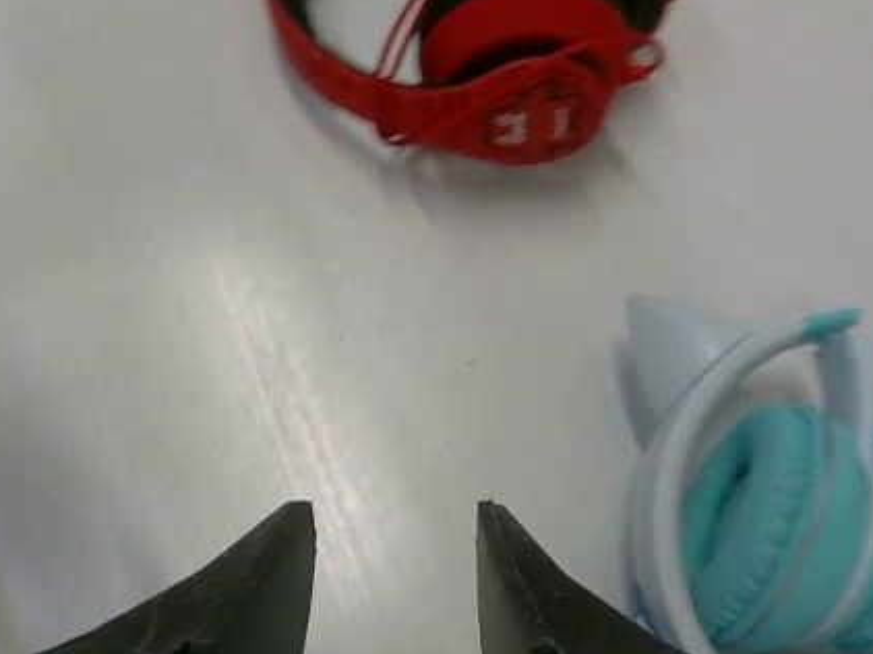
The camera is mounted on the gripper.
How far does the earcup near 514,5 sit to either side of the jaws? (Unit: centimeters) Round it.
4 cm right

Does aligning the hand with the headphones near 803,543 involve moving right?
yes

Measured only along the gripper's pointing direction, how far away from the fingertips is the earcup near 514,5? (Unit: centimeters) Round it.
23 cm

